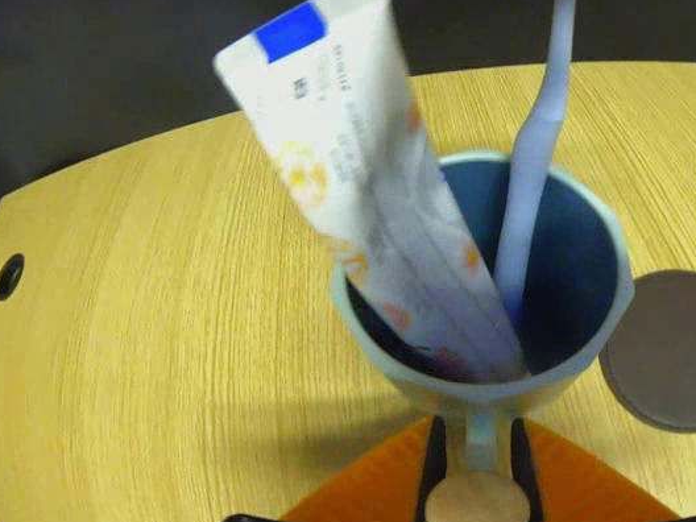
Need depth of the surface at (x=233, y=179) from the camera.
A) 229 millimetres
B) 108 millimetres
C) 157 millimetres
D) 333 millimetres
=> D
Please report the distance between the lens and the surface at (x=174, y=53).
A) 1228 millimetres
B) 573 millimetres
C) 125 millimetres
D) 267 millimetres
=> D
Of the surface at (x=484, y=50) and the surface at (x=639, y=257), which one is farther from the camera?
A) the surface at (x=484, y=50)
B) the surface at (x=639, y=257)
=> A
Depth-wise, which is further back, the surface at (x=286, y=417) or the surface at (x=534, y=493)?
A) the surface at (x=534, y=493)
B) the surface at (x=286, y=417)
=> B
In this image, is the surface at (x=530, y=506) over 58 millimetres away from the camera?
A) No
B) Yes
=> B
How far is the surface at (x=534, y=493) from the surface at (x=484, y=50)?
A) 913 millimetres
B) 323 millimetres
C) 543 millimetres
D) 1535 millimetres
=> B
